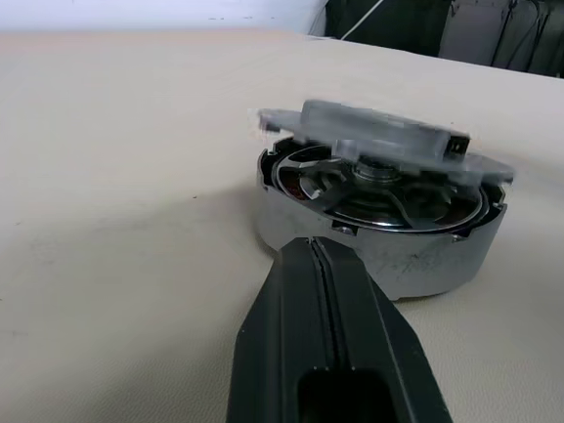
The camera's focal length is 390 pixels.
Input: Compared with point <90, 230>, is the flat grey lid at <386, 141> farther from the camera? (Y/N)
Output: N.
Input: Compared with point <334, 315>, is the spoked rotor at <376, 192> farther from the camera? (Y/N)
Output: Y.
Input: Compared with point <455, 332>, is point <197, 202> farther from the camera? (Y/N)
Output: Y.
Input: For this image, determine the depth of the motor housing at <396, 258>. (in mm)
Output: 123 mm.
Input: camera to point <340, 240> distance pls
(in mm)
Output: 124 mm.
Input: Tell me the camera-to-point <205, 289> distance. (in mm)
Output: 133 mm.
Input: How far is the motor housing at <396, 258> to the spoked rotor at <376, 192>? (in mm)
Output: 26 mm.
